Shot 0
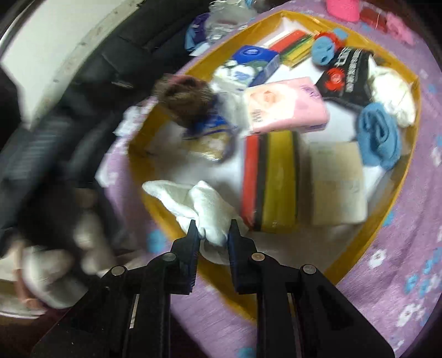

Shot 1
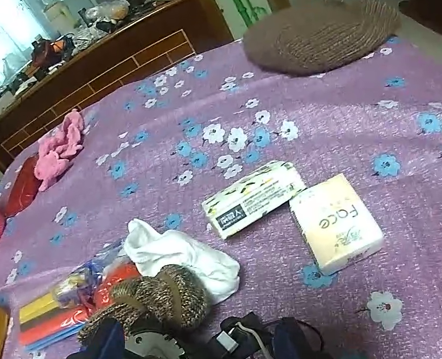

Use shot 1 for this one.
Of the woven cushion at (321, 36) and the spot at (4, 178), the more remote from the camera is the spot at (4, 178).
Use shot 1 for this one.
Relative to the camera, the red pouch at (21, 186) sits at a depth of 18.8 inches.
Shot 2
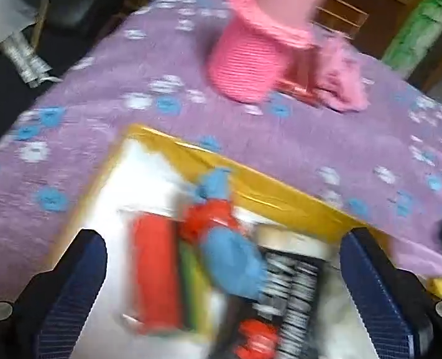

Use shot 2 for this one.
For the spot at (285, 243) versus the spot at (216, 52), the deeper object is the spot at (216, 52).
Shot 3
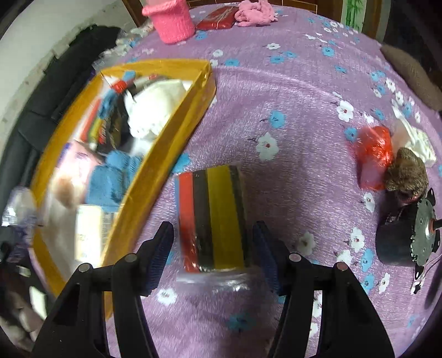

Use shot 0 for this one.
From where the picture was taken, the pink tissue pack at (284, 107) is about 4.5 inches away.
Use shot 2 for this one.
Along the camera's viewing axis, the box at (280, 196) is 11.3 inches out.
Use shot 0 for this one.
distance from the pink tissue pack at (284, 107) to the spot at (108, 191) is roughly 10.0 inches
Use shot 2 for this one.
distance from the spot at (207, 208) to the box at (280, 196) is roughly 2.5 inches
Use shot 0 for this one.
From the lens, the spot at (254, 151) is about 5.0 inches away.
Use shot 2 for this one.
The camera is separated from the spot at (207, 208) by 10.0 inches.
